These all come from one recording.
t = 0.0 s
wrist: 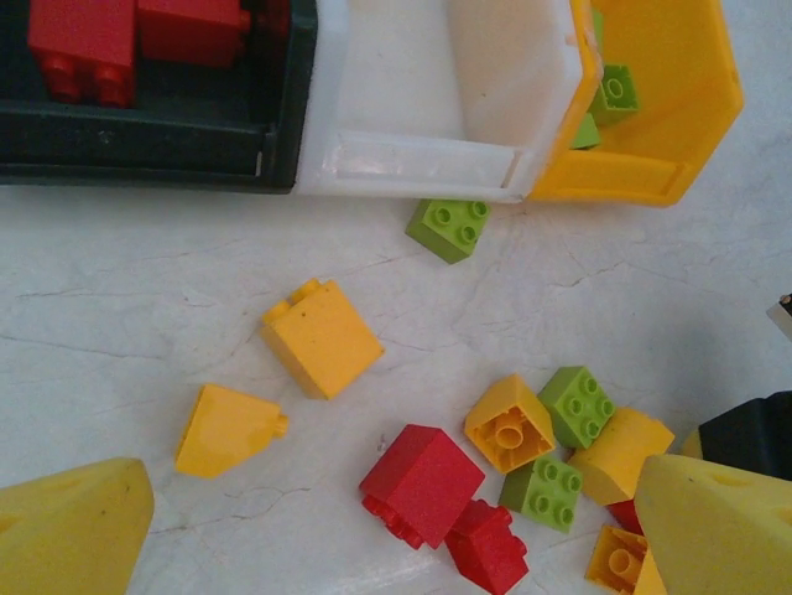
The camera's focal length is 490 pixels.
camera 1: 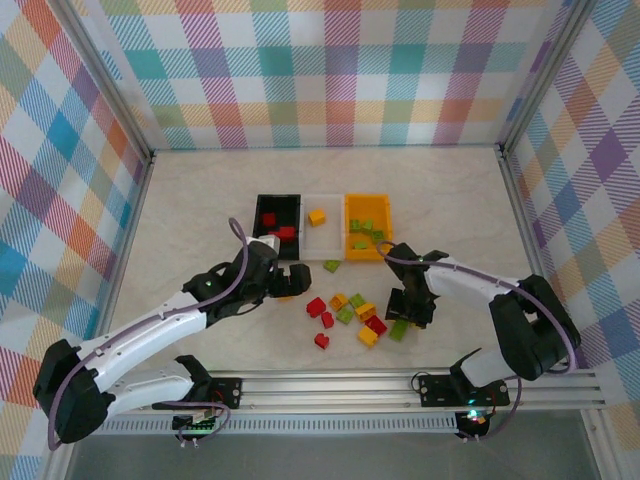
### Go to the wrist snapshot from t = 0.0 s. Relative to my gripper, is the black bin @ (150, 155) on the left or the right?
left

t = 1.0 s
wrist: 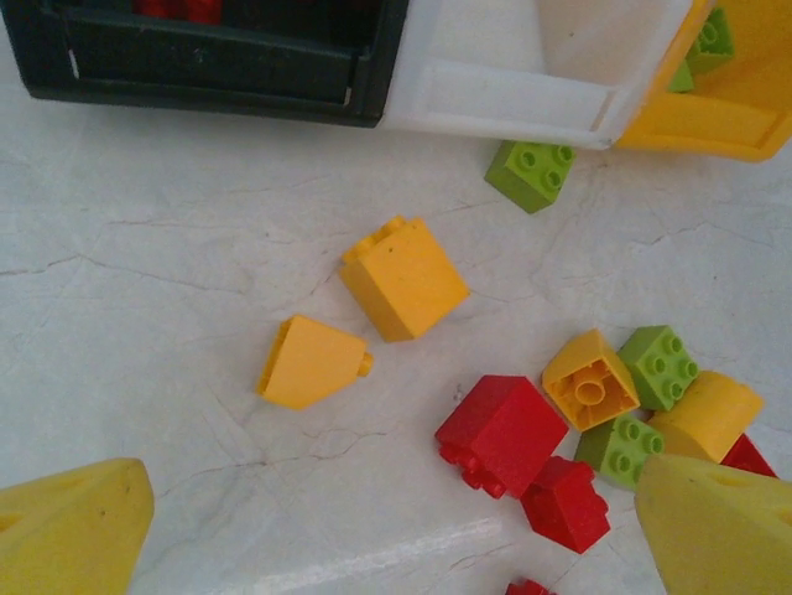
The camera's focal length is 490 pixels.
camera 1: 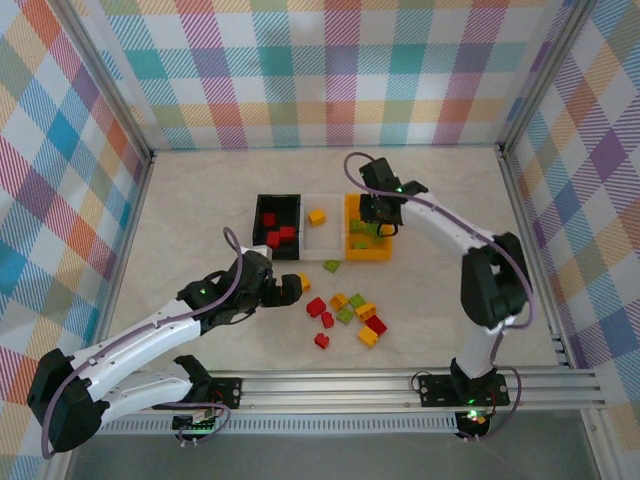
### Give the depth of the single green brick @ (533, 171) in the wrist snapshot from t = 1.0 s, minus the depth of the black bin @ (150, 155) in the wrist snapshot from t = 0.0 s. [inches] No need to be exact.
2

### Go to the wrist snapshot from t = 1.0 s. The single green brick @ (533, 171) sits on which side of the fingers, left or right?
right

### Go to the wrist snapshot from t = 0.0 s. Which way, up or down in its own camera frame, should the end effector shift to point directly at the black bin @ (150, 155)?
up

